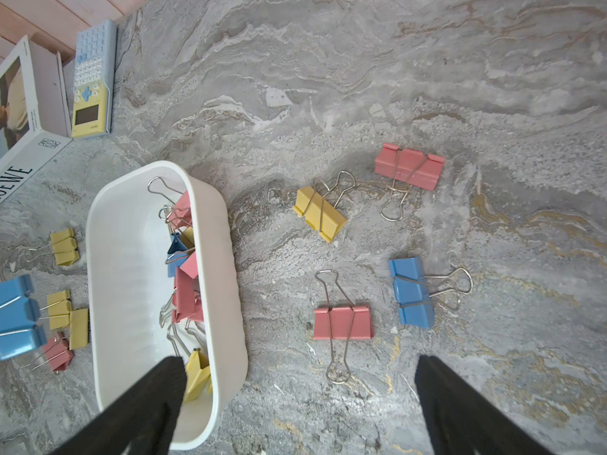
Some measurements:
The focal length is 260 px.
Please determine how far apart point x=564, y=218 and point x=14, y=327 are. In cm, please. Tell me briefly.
My estimate is 40.6 centimeters.
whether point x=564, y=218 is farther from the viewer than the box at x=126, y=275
Nope.
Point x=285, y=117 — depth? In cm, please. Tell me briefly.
Point x=285, y=117 sits about 27.4 centimeters away.
